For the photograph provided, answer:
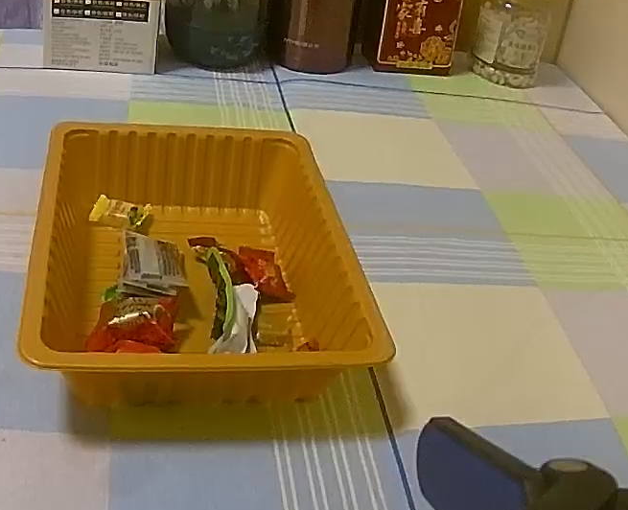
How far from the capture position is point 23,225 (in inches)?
21.30

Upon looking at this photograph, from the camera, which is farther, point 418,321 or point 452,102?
point 452,102

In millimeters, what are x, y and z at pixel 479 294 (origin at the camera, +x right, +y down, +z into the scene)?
(137, 32, 578)

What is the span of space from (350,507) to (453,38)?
0.671 m

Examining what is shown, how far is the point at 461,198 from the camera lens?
69.0 centimetres

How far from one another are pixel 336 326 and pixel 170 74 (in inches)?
18.13

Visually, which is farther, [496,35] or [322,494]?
[496,35]

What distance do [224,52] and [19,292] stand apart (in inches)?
17.51

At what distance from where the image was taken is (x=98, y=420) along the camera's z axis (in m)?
0.412

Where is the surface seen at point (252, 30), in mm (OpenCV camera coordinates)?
(-68, -268, 824)

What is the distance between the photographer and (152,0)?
0.743m

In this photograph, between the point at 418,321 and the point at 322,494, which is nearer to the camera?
the point at 322,494

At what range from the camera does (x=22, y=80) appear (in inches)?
29.10

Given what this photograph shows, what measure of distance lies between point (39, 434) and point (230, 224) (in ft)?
0.855

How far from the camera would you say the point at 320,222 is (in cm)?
52.4

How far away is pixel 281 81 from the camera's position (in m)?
0.839

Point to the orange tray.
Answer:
[206, 258]

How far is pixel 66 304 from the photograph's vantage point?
0.446m

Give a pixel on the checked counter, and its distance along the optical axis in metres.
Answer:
(541,258), 0.633 metres
